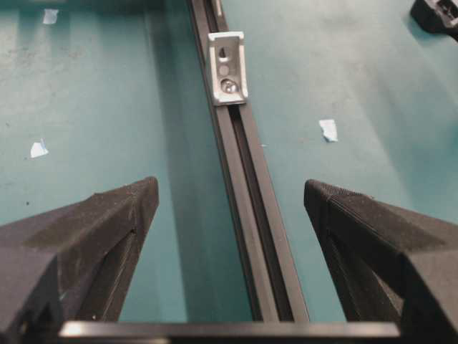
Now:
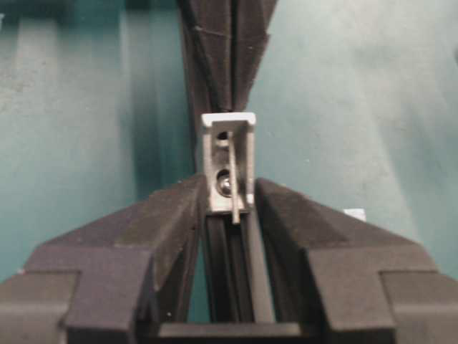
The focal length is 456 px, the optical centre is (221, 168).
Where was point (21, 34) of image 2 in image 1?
[72, 22]
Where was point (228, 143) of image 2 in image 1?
[227, 59]
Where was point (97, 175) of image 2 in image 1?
[136, 106]
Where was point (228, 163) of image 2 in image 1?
[228, 74]
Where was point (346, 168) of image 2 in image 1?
[320, 95]
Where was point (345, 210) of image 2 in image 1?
[321, 120]
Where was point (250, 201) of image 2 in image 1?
[245, 94]
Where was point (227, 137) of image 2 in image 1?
[226, 55]
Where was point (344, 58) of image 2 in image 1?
[314, 25]
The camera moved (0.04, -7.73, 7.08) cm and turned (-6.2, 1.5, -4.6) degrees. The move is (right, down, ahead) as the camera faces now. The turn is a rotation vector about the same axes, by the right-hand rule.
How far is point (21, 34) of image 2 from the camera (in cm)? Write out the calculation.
Match in image 1: (72, 22)
Lens distortion: small
With the camera's turn undone = (72, 22) rotated by (6.2, -1.5, 4.6) degrees = (67, -49)
Shift in y = -49 − 34 = -83 px
Pixels from centre = -49 − 168 = -217 px
Depth = (focal length × move down − pixels from centre × move ahead) ÷ shift = (456 × (-7.73) − (-217) × 7.08) ÷ (-83) = (-3524.88 − (-1536.36)) ÷ (-83) = -1988.52 ÷ (-83) = 24.0 cm
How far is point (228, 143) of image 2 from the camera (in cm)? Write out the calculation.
Match in image 1: (227, 59)
Lens distortion: small
With the camera's turn undone = (227, 59) rotated by (6.2, -1.5, 4.6) degrees = (226, 6)
Shift in y = 6 − 143 = -137 px
Pixels from centre = 6 − 168 = -162 px
Depth = (focal length × move down − pixels from centre × move ahead) ÷ shift = (456 × (-7.73) − (-162) × 7.08) ÷ (-137) = (-3524.88 − (-1146.96)) ÷ (-137) = -2377.92 ÷ (-137) = 17.4 cm
